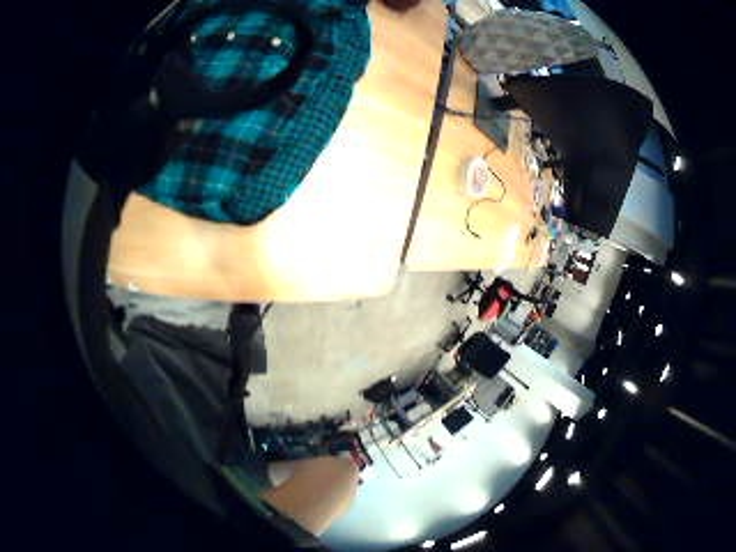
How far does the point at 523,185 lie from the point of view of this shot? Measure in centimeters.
64.4 centimeters

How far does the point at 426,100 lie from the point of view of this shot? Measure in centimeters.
26.2 centimeters

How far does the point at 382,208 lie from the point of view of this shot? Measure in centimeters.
30.0 centimeters

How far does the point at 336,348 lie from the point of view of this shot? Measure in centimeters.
153.8 centimeters

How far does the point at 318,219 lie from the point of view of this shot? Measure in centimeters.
25.8 centimeters

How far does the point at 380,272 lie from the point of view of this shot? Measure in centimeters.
34.3 centimeters

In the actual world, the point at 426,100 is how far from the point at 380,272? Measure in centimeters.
35.0 centimeters

